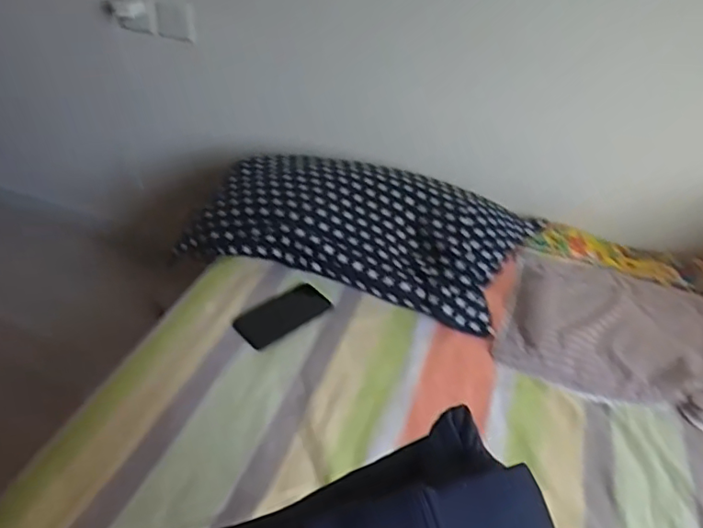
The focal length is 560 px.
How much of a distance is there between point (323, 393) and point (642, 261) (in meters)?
0.781

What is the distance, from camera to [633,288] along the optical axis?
1092 millimetres

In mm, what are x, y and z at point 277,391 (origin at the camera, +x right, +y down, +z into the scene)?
(-111, 190, 831)

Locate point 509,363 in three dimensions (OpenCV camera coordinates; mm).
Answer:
(257, 163, 914)

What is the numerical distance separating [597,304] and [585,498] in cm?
38.6

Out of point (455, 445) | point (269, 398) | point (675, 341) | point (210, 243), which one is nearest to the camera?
point (455, 445)

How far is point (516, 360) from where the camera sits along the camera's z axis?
91.6 cm

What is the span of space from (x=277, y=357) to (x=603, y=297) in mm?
607

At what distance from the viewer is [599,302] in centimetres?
102.4

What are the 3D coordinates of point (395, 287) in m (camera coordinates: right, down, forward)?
(0.077, 0.041, 0.984)

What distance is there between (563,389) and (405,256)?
357mm

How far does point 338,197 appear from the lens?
1110 mm

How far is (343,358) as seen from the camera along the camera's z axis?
0.885m

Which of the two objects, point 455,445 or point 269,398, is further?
point 269,398

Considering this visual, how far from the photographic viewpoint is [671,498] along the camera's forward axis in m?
0.764

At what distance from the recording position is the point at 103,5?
1.252 metres

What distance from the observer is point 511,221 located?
1.190m

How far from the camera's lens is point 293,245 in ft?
3.370

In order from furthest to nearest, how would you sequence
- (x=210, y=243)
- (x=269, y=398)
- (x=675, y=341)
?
1. (x=210, y=243)
2. (x=675, y=341)
3. (x=269, y=398)

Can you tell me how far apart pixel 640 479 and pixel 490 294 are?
1.219ft

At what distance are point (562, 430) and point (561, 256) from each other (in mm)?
458

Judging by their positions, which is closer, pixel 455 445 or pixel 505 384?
pixel 455 445

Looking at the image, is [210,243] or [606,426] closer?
[606,426]
